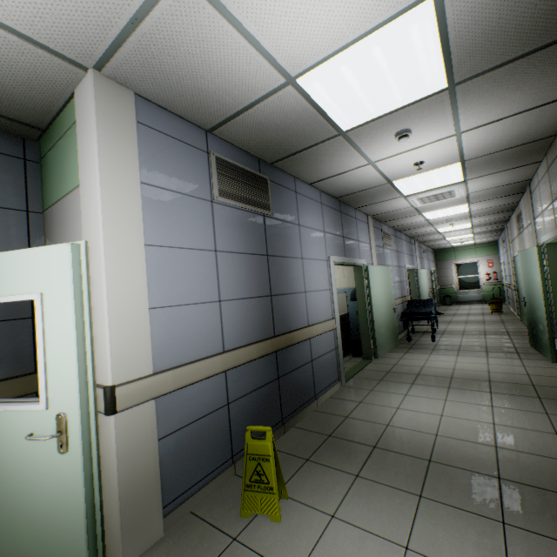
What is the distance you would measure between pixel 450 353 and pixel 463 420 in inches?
126

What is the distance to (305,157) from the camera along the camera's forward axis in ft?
11.3

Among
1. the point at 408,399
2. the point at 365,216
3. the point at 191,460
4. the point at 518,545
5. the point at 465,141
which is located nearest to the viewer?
the point at 518,545

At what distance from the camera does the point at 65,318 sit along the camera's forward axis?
5.27ft

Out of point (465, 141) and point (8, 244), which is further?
point (465, 141)

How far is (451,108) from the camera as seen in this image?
274 cm

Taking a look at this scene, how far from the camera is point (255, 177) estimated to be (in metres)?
3.31

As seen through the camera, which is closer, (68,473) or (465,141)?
(68,473)

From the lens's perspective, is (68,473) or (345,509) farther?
(345,509)

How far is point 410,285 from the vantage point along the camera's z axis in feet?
36.1

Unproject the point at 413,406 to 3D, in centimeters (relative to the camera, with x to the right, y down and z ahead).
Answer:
(177, 168, 365)

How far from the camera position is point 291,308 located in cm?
367

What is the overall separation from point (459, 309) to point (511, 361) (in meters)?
9.63

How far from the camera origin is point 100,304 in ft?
6.15

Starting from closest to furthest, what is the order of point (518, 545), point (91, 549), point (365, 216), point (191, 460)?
1. point (91, 549)
2. point (518, 545)
3. point (191, 460)
4. point (365, 216)

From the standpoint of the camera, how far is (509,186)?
5.42 m

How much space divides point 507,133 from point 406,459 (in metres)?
3.81

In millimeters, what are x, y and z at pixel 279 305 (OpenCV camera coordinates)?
(16, 331, 3469)

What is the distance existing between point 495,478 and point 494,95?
3.34m

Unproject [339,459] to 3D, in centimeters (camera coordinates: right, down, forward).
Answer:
(59, 174, 269)

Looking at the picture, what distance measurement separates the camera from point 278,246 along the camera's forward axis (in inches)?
140

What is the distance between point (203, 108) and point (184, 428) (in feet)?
8.81

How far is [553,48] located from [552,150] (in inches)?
91.3
